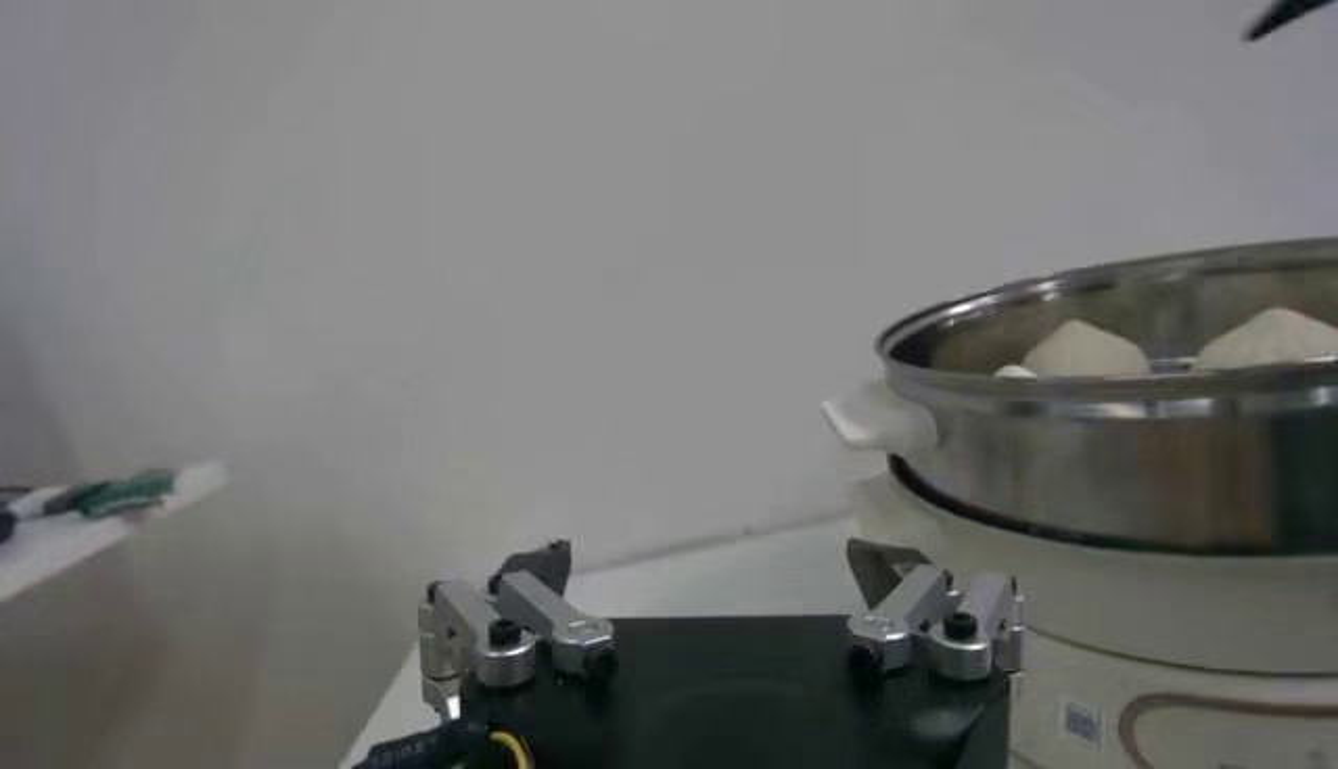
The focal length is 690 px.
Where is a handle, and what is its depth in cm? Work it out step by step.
Pixel: (881, 423)
Opposite edges: (826, 417), (933, 417)
Size in the image = 933 − 826 = 107 px
Real size ≈ 5.8 cm
Depth = focal length × real size / size in the image = 690 × 5.8 / 107 = 37.4 cm
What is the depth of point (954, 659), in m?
0.15
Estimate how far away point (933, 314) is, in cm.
46.4
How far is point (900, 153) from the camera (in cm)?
62.8
